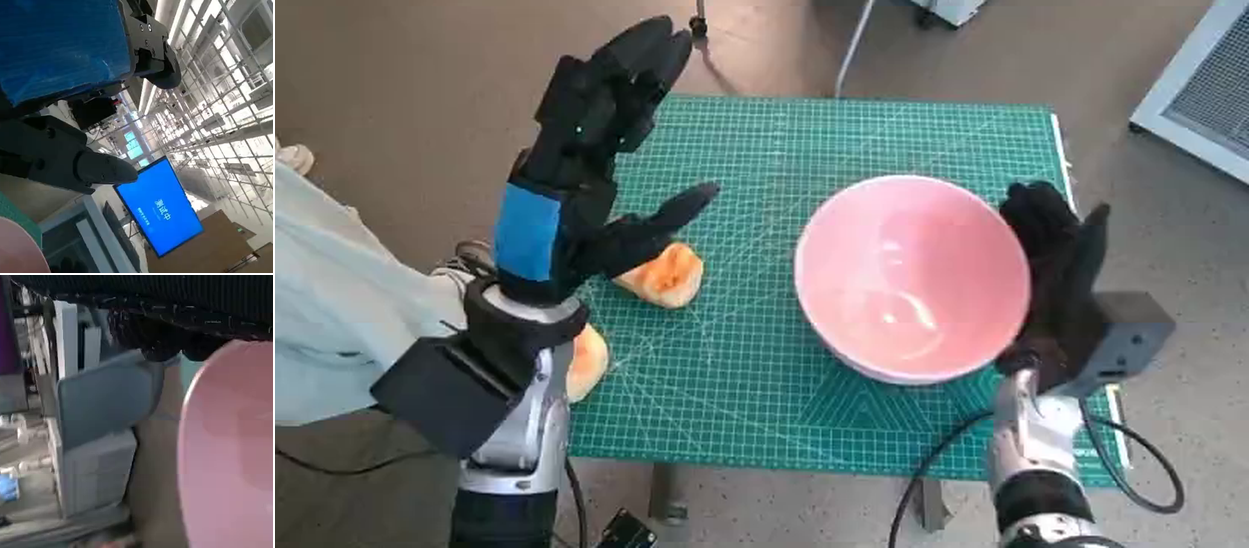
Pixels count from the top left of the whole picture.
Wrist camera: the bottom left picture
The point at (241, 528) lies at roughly 23.5 cm from the camera.
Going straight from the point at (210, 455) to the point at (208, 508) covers 3.8 cm.
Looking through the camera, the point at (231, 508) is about 23.7 cm away.
